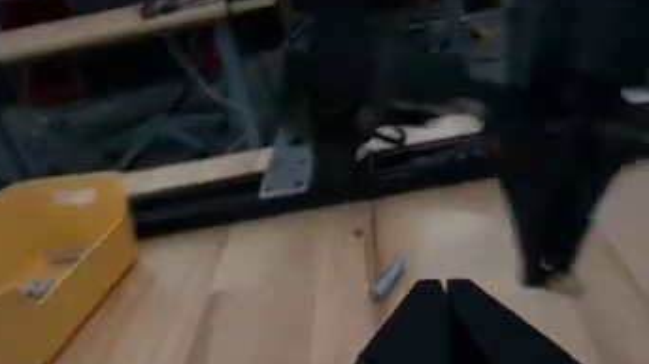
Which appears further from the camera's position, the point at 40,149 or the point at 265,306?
the point at 40,149

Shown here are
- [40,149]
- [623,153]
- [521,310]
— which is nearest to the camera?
[623,153]

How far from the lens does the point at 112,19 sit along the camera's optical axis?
2930 millimetres

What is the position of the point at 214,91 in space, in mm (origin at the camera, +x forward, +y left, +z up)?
(3108, 538, 446)

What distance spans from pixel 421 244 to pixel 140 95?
10.245 feet

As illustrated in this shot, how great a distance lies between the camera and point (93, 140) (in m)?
3.585

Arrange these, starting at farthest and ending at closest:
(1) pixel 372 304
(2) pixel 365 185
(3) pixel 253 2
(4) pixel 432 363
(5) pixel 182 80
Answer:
(5) pixel 182 80 > (3) pixel 253 2 > (2) pixel 365 185 > (1) pixel 372 304 > (4) pixel 432 363

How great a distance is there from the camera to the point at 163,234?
626 millimetres

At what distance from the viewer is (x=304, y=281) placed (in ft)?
1.622

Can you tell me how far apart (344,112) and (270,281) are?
169 mm

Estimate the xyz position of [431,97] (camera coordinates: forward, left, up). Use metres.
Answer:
(0.271, -0.048, 0.038)

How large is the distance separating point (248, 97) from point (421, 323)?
300.6 cm

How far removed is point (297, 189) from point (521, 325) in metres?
0.525

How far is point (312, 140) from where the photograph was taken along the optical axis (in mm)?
593

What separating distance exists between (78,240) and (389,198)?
12.06 inches

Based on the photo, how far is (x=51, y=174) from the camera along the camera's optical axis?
130.77 inches

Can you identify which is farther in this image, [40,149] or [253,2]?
[40,149]

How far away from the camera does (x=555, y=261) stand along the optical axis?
28.4cm

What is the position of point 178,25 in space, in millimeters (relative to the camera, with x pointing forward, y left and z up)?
(2635, 602, 650)

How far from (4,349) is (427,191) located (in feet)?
1.207

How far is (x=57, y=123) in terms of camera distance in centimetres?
364.4

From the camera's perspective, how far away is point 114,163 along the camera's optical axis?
3270 millimetres

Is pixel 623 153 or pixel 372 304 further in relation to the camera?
pixel 372 304
